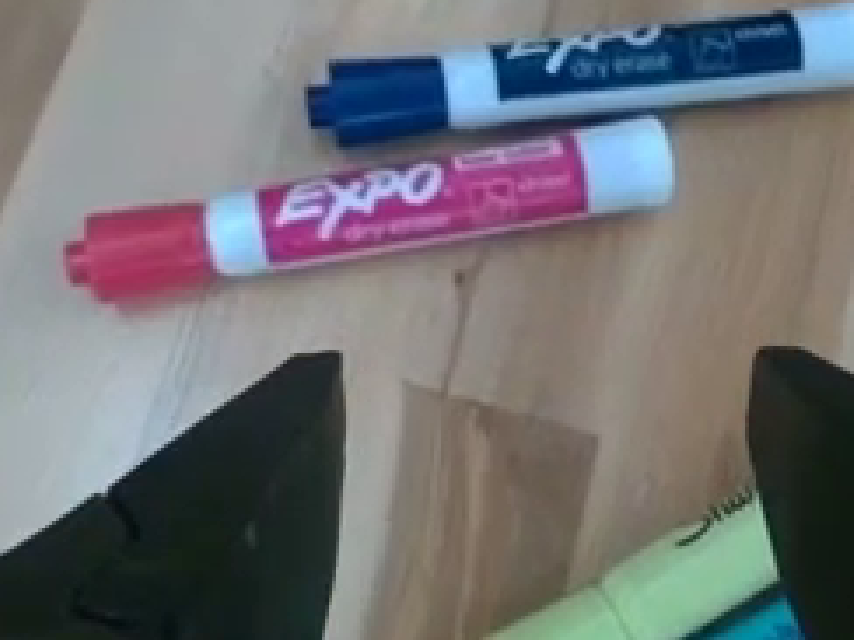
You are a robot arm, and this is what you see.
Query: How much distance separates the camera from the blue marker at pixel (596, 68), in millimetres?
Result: approximately 232 millimetres
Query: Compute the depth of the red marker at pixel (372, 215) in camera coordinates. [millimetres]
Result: approximately 222 millimetres
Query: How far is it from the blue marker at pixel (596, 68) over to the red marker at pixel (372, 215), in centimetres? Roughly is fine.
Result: approximately 5 centimetres
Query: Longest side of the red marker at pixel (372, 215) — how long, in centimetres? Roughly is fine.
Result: approximately 12 centimetres
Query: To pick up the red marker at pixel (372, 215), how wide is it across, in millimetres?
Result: approximately 17 millimetres
